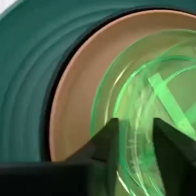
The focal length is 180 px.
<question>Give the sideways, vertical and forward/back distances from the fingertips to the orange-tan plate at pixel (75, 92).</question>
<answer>Left by 0.041 meters; up by 0.018 meters; forward by 0.016 meters.</answer>
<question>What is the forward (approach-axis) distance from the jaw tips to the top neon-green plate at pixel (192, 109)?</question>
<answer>0.048 meters.</answer>
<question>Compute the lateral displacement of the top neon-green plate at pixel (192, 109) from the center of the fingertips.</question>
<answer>Right by 0.053 meters.</answer>
